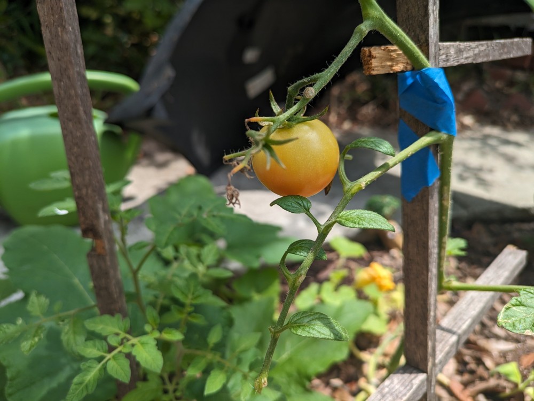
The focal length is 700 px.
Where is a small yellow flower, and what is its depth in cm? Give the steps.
Pixel: (375, 277)
Edge pixels: (356, 275), (392, 279)
Size in the image = sqrt((392 - 356)**2 + (279 - 275)**2) = 36 px
Physical size ~ 3.5 cm
Distance from the camera = focal length * physical size / size in the image = 700 * 3.5 / 36 = 68.1 cm
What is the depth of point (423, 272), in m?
0.436
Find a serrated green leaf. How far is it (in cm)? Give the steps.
Pixel: (316, 326)
Edge pixels: (289, 320), (347, 334)
Size in the image = sqrt((347 - 289)**2 + (334 - 320)**2) = 60 px
Physical size ~ 2.7 cm
Distance from the camera = focal length * physical size / size in the image = 700 * 2.7 / 60 = 31.5 cm
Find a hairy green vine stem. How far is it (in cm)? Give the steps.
Pixel: (324, 233)
Edge pixels: (254, 387), (433, 131)
Size in the image = sqrt((433 - 254)**2 + (387 - 131)**2) = 312 px
Physical size ~ 14.4 cm
Distance from the camera = focal length * physical size / size in the image = 700 * 14.4 / 312 = 32.3 cm
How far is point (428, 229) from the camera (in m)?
0.423
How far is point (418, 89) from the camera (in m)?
0.386
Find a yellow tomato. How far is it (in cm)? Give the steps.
Pixel: (300, 160)
Edge pixels: (264, 184), (334, 138)
Size in the image = sqrt((334 - 264)**2 + (184 - 138)**2) = 84 px
Physical size ~ 3.8 cm
Distance from the camera = focal length * physical size / size in the image = 700 * 3.8 / 84 = 31.7 cm
